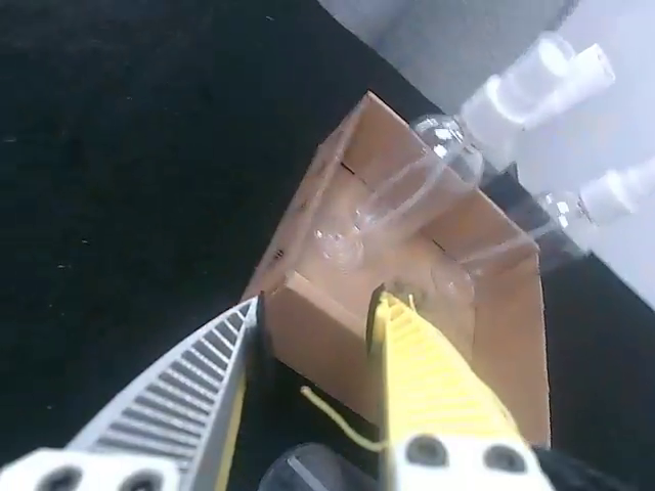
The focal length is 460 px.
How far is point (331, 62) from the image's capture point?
0.363 metres

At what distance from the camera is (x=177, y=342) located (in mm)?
190

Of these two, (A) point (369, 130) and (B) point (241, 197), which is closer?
(B) point (241, 197)

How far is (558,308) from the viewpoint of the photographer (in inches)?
15.17

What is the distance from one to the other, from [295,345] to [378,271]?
0.326 feet

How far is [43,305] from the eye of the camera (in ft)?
0.554

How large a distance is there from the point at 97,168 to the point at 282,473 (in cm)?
15.1

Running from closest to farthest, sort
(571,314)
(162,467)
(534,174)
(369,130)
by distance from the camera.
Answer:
1. (162,467)
2. (369,130)
3. (571,314)
4. (534,174)

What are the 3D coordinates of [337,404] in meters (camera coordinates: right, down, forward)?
(0.010, 0.077, 0.219)

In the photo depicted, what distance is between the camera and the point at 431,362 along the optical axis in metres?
0.094

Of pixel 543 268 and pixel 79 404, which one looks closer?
pixel 79 404

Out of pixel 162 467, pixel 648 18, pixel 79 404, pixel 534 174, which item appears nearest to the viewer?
pixel 162 467

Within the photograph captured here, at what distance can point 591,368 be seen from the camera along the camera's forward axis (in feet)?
1.213

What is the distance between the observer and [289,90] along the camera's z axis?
1.036ft

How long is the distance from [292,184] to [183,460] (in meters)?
0.206

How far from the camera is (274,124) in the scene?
29.0 centimetres

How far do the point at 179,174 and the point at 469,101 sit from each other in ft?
0.457

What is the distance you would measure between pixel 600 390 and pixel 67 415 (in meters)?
0.372

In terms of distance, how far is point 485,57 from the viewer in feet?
2.085

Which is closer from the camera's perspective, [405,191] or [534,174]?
[405,191]

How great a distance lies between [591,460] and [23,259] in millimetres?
355

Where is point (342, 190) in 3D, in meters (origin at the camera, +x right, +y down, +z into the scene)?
(0.017, -0.032, 0.295)

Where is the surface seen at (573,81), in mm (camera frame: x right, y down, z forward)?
(120, -74, 217)
